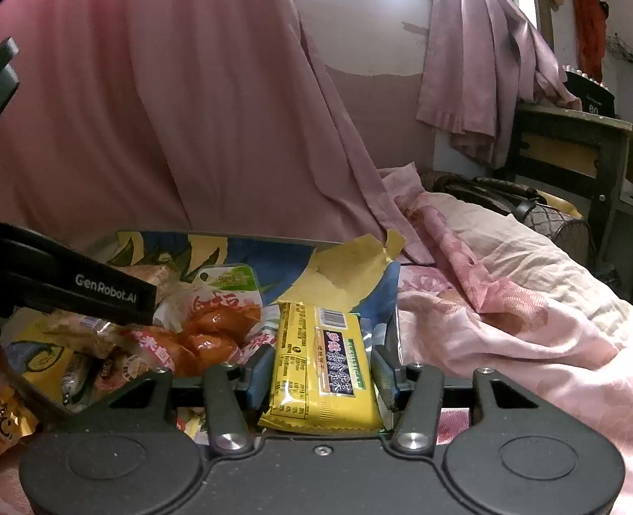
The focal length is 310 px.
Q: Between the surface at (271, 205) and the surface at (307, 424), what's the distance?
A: 392 mm
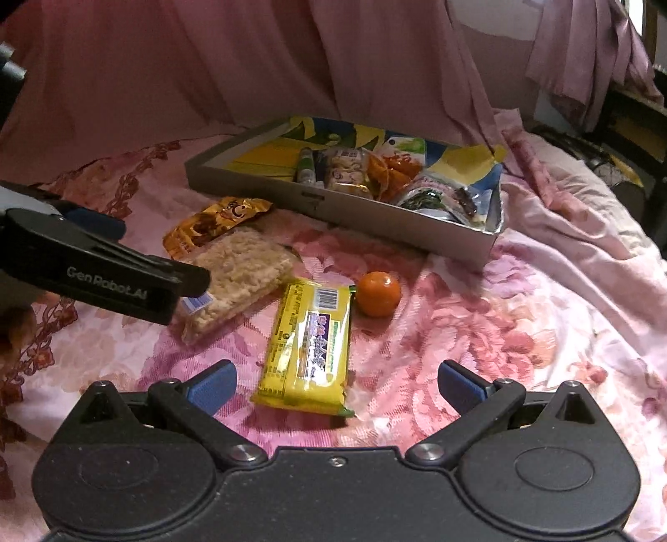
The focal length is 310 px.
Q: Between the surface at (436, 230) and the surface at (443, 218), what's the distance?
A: 14 mm
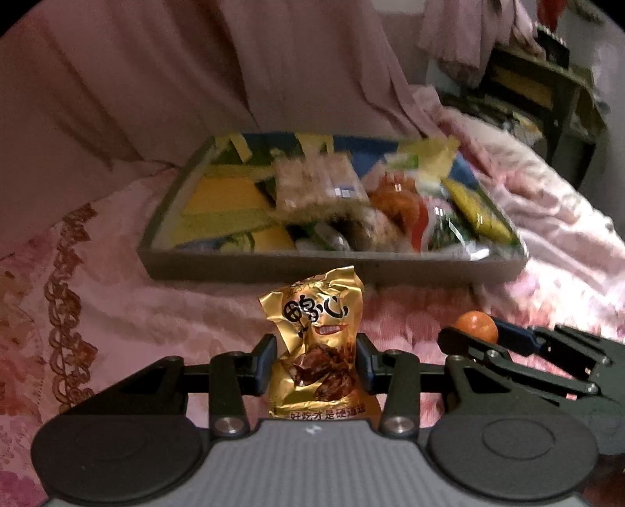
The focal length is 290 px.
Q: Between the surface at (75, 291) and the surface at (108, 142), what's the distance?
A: 279 mm
